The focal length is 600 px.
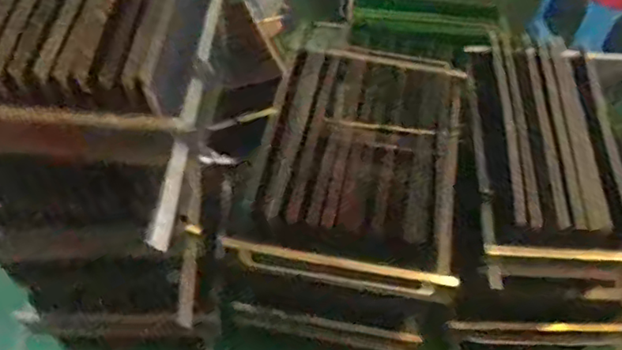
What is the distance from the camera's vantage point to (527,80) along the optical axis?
123.9cm

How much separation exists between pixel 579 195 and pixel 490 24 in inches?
42.02

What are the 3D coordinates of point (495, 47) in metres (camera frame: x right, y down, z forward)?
(0.396, -0.272, 1.278)

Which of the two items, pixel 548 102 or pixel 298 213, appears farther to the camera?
pixel 548 102

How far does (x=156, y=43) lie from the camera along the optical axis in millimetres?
818

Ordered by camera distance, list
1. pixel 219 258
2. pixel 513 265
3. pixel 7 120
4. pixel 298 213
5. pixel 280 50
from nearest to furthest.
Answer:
pixel 7 120 < pixel 298 213 < pixel 513 265 < pixel 219 258 < pixel 280 50

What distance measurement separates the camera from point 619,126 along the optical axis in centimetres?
144.0

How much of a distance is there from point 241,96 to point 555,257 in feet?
2.757

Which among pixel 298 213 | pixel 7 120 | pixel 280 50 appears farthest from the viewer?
pixel 280 50

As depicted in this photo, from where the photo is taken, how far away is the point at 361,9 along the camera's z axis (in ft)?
7.109

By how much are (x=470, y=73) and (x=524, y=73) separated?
5.12 inches

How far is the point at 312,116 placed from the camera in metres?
1.154

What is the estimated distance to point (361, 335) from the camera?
135.6 cm

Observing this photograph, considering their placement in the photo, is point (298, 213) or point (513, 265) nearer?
point (298, 213)

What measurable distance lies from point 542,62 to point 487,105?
154mm

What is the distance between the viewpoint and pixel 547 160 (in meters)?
1.109

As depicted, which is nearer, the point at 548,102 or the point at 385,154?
the point at 385,154

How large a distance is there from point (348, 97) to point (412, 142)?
236mm

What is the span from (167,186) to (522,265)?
77.3 centimetres

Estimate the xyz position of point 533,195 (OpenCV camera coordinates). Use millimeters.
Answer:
(411, 38, 1083)

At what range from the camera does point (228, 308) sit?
139.8 cm

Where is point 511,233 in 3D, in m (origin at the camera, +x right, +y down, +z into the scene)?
(0.390, 0.113, 1.141)

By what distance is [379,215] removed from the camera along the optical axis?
107.8 centimetres
